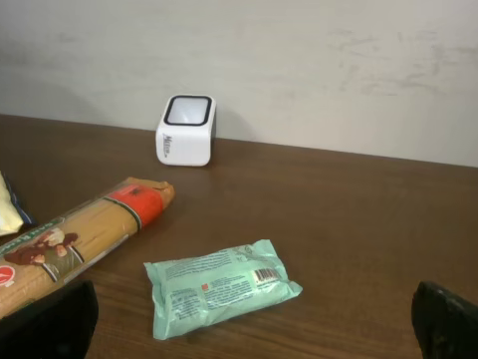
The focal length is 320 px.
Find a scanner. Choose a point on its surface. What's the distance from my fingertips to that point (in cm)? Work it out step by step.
Where the fingertips would meet: at (252, 297), depth ≈ 9.5 cm
Scanner: at (186, 130), depth ≈ 52.7 cm
Forward = object depth − fingertip depth = 52.7 − 9.5 = 43.2 cm
Right of the fingertips ≈ -10.8 cm
Down from the fingertips ≈ -11.3 cm
Straight-line distance = √(forward² + right² + down²) = √(43.2² + (-10.8)² + (-11.3)²) = 45.9 cm
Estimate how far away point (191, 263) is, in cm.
30.3
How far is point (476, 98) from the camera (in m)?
0.53
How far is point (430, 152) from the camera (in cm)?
58.4
